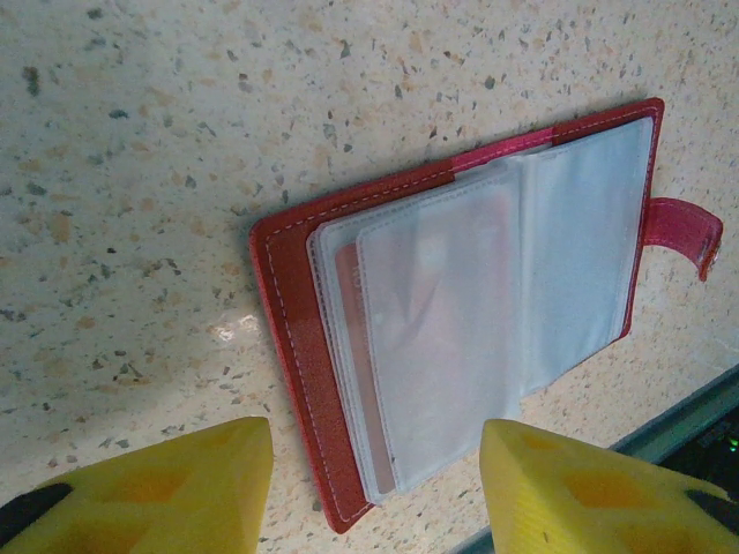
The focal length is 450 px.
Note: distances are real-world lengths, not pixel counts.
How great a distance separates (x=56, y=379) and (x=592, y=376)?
0.214 metres

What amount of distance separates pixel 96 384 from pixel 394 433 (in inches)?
3.15

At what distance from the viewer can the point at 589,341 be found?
0.185 meters

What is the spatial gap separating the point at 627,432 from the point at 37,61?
31.0cm

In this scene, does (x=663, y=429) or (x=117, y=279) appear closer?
(x=117, y=279)

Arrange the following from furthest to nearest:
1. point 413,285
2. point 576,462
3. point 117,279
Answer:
1. point 413,285
2. point 117,279
3. point 576,462

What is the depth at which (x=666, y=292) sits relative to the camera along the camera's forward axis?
23.0cm

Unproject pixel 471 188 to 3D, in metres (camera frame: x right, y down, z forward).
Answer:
(0.027, -0.023, 0.117)

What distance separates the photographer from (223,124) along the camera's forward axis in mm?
91

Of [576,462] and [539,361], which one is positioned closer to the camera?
[576,462]

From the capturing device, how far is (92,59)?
0.250 ft

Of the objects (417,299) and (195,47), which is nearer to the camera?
(195,47)

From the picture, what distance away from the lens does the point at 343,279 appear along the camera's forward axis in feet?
0.351

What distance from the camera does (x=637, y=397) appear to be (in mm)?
255

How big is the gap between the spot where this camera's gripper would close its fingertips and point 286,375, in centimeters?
3.0

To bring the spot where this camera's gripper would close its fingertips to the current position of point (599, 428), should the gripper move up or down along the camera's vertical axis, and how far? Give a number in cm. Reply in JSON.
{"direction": "down", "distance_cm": 4.8}

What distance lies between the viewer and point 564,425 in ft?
0.709

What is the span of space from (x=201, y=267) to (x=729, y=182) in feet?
0.849

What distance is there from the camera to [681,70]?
17.1 centimetres

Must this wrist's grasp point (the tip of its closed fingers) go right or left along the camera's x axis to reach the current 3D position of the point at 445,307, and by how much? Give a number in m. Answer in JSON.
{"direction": "right", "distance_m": 0.020}

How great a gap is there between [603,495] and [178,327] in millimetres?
88

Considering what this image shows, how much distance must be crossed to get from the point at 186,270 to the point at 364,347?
0.048m

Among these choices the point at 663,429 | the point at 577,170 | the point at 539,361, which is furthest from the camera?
the point at 663,429

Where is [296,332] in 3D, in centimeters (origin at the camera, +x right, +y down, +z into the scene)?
(-1.8, 1.4, 10.8)

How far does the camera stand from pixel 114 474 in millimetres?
66

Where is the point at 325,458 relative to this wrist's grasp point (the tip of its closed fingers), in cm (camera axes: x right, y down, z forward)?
(-1.4, 1.7, 3.3)

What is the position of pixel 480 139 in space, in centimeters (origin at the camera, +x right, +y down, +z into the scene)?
(3.2, -3.9, 12.8)
